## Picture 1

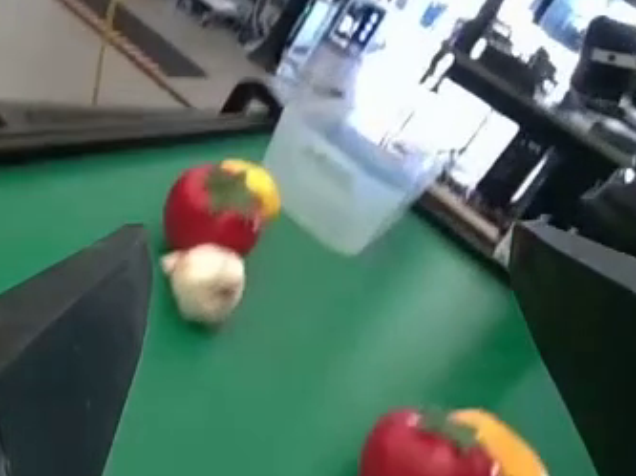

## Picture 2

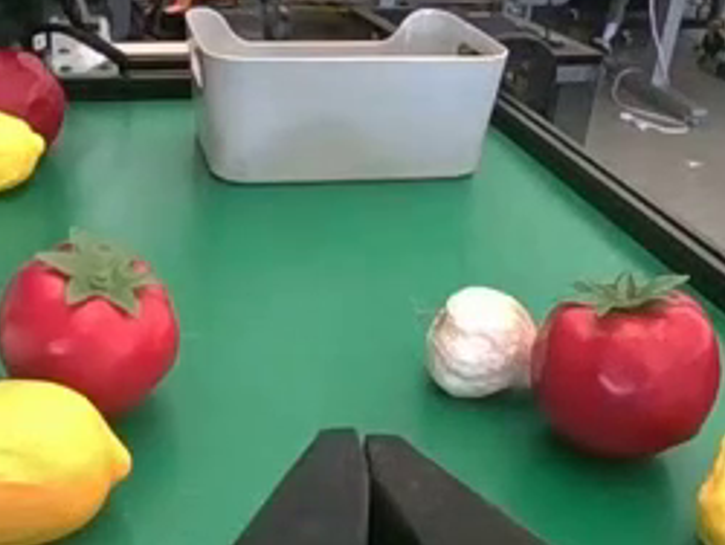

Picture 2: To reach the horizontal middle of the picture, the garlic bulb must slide left.
